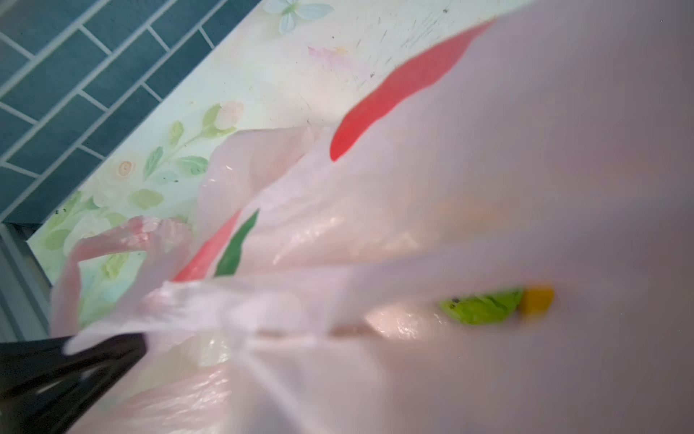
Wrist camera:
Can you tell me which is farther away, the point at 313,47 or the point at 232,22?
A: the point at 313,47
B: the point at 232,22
B
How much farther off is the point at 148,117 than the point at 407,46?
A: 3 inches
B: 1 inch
A
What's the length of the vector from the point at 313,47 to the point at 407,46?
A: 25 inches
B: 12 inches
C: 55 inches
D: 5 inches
D
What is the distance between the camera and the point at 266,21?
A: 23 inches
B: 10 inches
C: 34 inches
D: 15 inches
D
